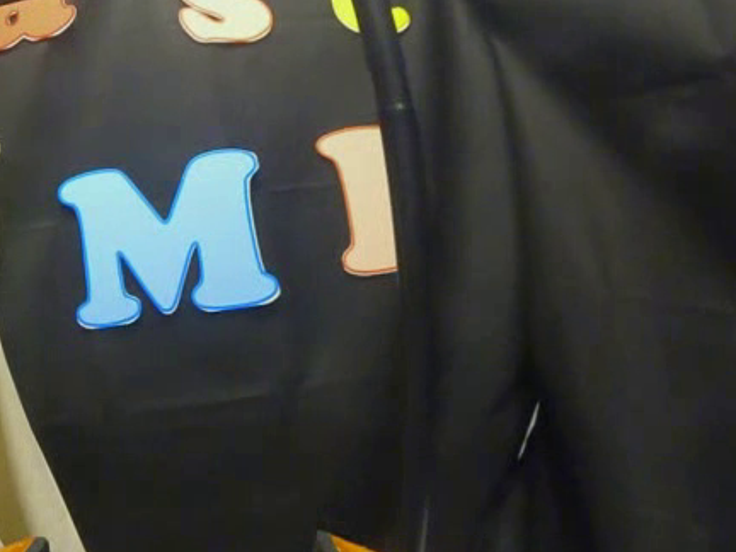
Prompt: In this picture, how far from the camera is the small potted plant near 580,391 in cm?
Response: Can't see any small potted plant.

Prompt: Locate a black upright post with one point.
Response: 413,254

